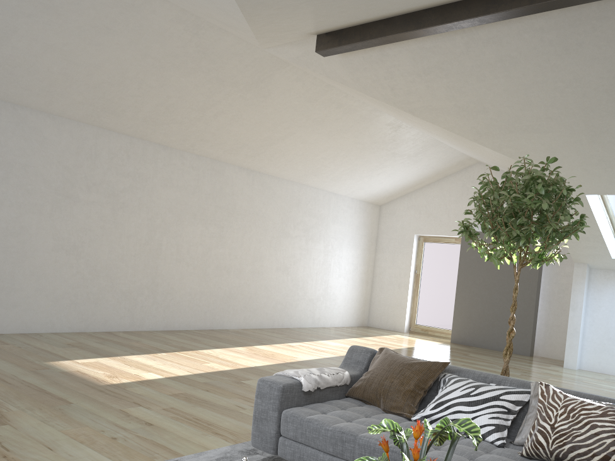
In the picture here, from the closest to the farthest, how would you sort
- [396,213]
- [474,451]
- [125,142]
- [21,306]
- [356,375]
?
[474,451], [356,375], [21,306], [125,142], [396,213]

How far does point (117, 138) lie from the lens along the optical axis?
8.06 m

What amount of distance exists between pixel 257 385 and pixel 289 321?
762cm

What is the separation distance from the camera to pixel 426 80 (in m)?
6.20

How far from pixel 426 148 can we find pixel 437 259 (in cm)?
274

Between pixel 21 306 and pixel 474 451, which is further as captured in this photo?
pixel 21 306

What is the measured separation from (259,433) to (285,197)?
7651mm

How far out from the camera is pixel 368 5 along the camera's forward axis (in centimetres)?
469

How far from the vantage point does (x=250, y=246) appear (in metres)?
9.91

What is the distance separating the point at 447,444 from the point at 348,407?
2.35 feet

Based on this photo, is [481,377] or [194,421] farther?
[194,421]

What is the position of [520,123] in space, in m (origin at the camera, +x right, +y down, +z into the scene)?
(2.39, -1.21, 6.24)

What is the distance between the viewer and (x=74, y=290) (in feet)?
25.1

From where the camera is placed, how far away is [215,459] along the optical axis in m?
3.23

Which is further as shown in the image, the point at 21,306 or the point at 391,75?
the point at 21,306

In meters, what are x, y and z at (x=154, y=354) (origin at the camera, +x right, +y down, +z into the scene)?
(-1.78, 1.44, 6.54)

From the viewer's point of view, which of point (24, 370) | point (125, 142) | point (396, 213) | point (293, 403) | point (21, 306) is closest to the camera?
point (293, 403)

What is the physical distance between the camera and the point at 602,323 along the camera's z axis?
336 inches

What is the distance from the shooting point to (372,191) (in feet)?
38.8

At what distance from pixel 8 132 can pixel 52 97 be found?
666mm

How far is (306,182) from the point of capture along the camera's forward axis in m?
10.8

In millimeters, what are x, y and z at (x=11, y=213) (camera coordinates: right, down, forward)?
(-3562, -188, 7073)

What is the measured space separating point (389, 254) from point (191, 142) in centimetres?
552
